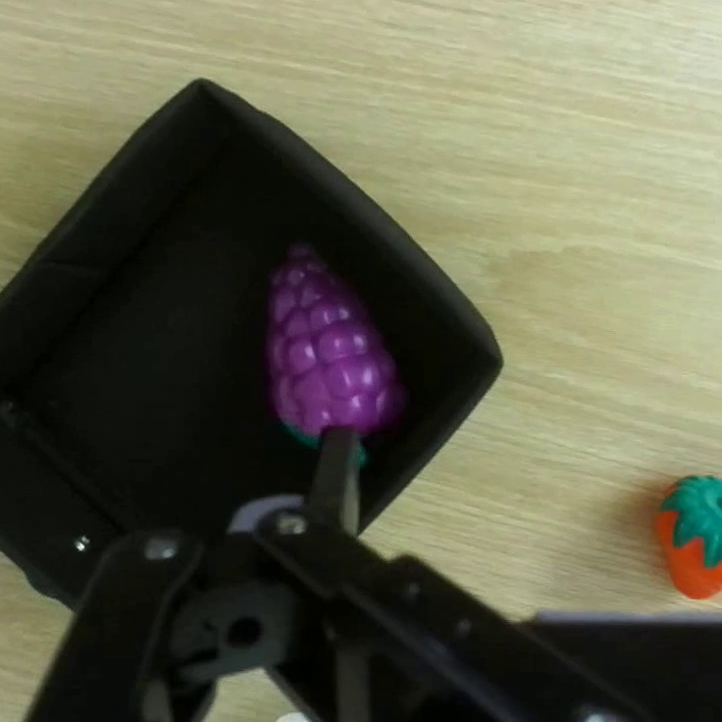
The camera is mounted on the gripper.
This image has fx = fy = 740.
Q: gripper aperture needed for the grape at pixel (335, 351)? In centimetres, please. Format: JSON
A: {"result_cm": 4.3}
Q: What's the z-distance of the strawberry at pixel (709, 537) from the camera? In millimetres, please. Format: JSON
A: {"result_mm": 265}
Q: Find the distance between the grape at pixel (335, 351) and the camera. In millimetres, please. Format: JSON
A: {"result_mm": 258}
